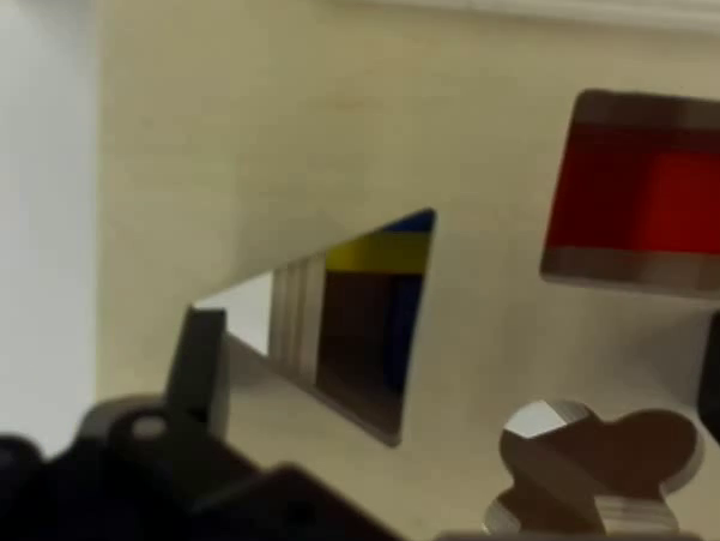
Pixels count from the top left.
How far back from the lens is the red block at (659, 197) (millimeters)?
170 mm
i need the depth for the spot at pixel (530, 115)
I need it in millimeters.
148 mm
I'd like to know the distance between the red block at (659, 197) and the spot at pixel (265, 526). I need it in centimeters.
11.1 cm
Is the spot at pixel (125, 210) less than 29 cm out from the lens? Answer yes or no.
yes
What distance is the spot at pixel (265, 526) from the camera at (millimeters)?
90 mm
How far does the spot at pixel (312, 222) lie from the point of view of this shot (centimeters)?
15.4 cm
